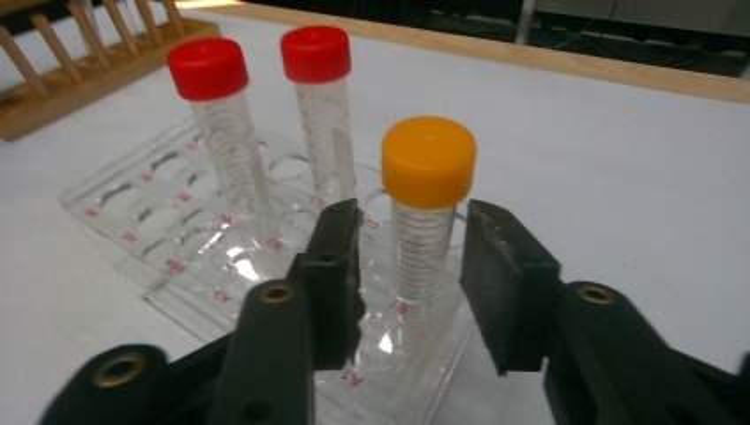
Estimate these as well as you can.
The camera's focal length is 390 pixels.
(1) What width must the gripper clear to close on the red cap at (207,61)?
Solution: approximately 0.020 metres
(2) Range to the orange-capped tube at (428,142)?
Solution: approximately 0.082 metres
